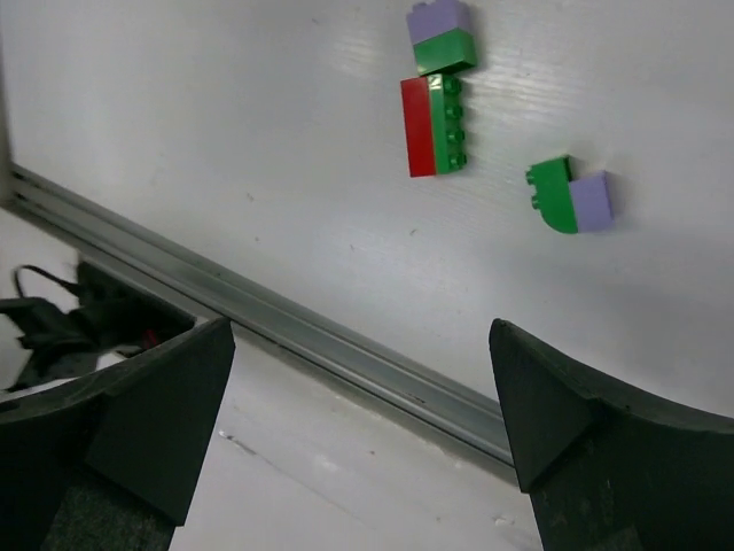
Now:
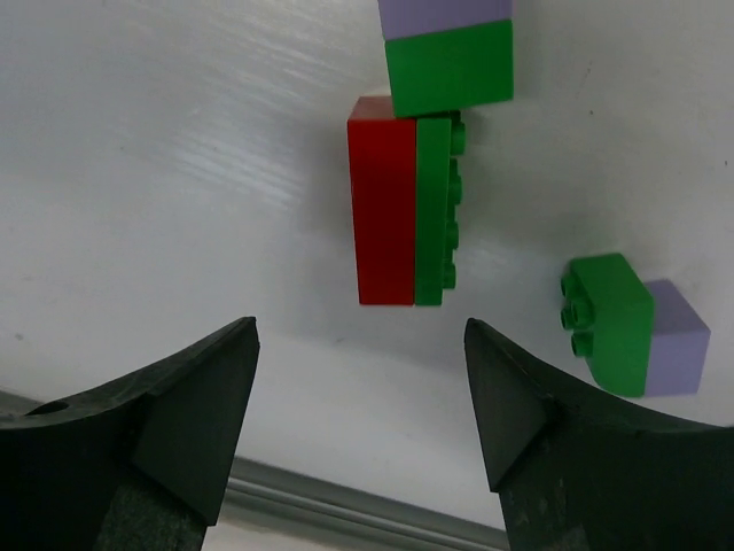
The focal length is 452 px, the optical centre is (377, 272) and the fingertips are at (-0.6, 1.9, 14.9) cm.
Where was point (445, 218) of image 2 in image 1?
[445, 134]
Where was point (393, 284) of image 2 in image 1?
[425, 164]
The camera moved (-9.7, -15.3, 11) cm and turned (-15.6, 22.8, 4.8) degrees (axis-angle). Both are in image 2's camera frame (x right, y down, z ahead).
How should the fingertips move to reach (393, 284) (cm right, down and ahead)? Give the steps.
Match in image 1: (425, 164)
Lens distortion: small
Without the rotation = (425, 164) rotated by (15.6, -22.8, -4.8) degrees = (218, 15)
Disparity in y = 15 - 284 = -269 px
Pixels from centre = 15 - 272 = -257 px
Depth = (focal length × move down - pixels from centre × move ahead) / disparity = (452 × (-15.3) - (-257) × 11) / (-269) = (-6915.6 - (-2827)) / (-269) = -4088.6 / (-269) = 15.2 cm
Right of the camera = (x - centre x) × depth / focal length = (393 - 377) × 15.2 / 452 = 0.5 cm
Down from the camera = (y - centre y) × depth / focal length = (284 - 272) × 15.2 / 452 = 0.4 cm
From the fingertips = (right, down, depth) - fingertips = (0.5, 0.4, 15.2) - (-0.6, 1.9, 14.9) = (1.1, -1.5, 0.3) cm
Is that point where the fingertips would close? maybe
